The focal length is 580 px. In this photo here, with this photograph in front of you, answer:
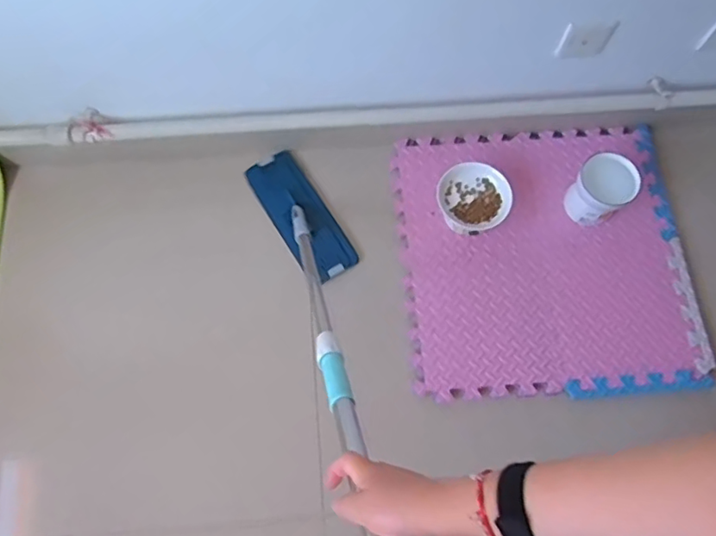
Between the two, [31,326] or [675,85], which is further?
[675,85]

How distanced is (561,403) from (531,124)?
2.158 feet

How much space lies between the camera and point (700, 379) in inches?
47.56

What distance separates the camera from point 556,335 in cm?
123.2

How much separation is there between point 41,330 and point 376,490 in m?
1.013

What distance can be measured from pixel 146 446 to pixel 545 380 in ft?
2.688

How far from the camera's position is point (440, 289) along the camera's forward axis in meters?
1.246

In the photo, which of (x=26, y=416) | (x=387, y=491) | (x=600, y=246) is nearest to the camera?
(x=387, y=491)

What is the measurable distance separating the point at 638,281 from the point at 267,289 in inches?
33.41

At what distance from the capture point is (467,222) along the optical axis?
49.07 inches

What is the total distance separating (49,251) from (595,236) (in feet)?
4.042

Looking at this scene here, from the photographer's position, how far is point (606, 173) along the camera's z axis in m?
1.243

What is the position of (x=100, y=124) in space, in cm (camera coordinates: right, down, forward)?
(-52.3, -29.1, 118.2)

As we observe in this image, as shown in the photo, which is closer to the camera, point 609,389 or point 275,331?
point 609,389

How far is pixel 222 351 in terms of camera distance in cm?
132.8

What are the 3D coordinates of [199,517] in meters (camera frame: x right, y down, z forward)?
(-0.296, 0.467, 1.089)

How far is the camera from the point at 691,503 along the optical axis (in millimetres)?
336

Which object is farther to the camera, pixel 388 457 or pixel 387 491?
pixel 388 457

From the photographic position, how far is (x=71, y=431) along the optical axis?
1175 millimetres

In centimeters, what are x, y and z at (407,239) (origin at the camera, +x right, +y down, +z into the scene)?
(11.1, -6.5, 130.4)

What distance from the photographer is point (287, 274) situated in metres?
1.405

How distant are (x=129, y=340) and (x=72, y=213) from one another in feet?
1.064

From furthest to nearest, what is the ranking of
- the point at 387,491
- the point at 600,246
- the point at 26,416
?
the point at 600,246, the point at 26,416, the point at 387,491
